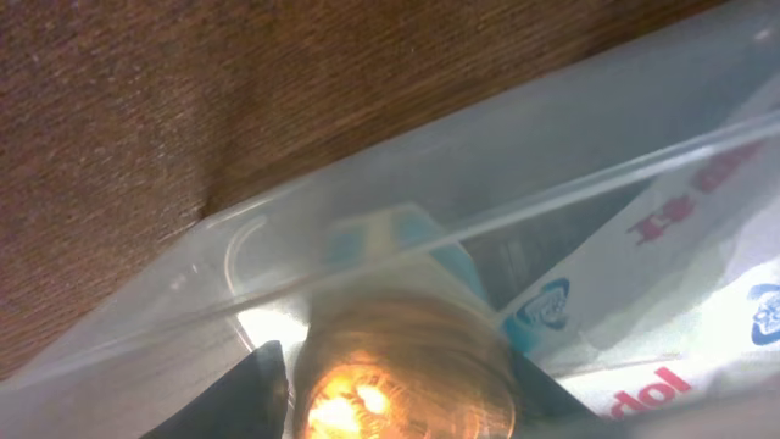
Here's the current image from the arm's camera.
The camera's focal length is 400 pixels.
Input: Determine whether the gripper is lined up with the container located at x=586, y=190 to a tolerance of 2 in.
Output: No.
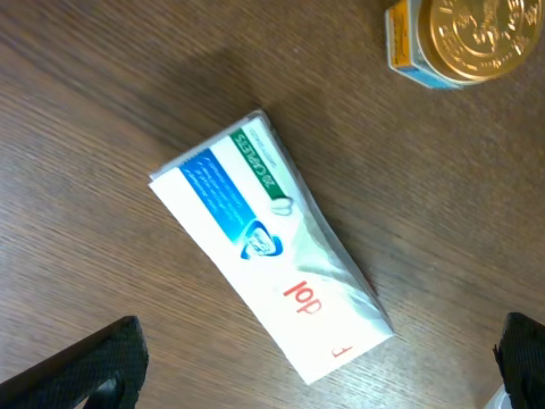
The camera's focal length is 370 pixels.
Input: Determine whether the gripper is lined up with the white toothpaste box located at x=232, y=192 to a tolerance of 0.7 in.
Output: No.
